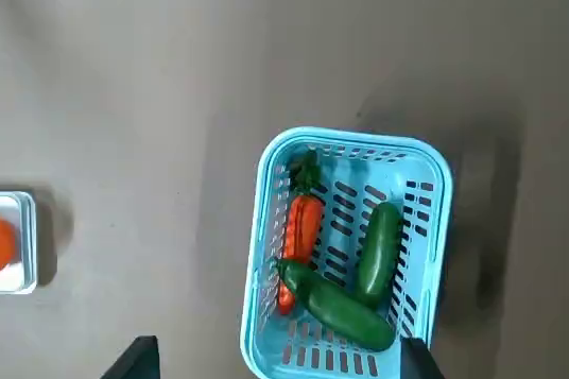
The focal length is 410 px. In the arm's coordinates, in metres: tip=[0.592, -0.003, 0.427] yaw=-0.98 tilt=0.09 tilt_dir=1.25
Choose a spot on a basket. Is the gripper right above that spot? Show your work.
Basket: at (290, 351)
Spot straight below the gripper: (315, 225)
Gap right in the image: about -0.029 m
Gap up in the image: about -0.144 m
Image right, in the arm's axes = (cos(yaw), sin(yaw)) = (cos(-0.98), sin(-0.98)) = (0.557, -0.830)
Image up, in the arm's axes = (-sin(yaw), cos(yaw)) = (0.830, 0.557)
Move = gap right * image right + gap up * image up = -0.029 * (0.557, -0.830) + (-0.144) * (0.830, 0.557) = (-0.136, -0.056) m
Target = tip + move = (0.592, -0.003) + (-0.136, -0.056) = (0.456, -0.059) m
Length of the move = sqrt((-0.136)^2 + (-0.056)^2) = 0.147 m
Lined up (within 0.02 m)? 0.147 >= 0.02, so no
